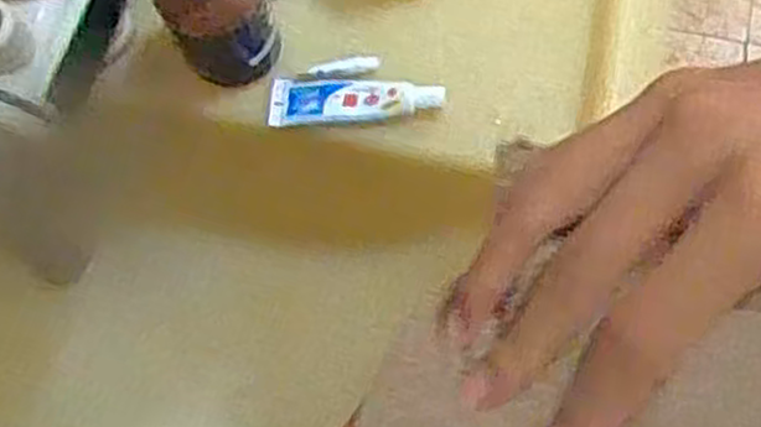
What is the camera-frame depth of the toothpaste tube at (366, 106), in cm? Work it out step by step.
Edge pixels: (268, 102), (444, 102)
Physical size across the line of sight ≈ 11.2 cm
Apparent size = 444 - 268 = 176 px
Focal length ≈ 950 px
Distance = focal length · physical size / apparent size = 950 · 11.2 / 176 = 60.5 cm
